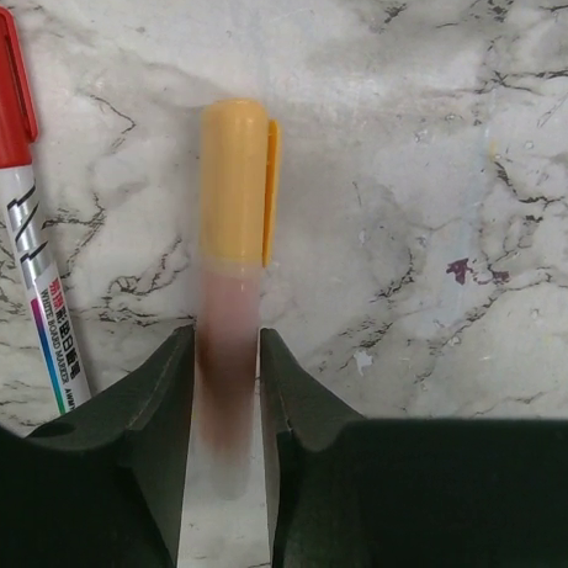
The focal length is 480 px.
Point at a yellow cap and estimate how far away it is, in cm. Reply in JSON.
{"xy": [240, 139], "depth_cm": 12.8}
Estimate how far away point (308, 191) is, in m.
0.151
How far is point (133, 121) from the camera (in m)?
0.137
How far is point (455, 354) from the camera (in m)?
0.177
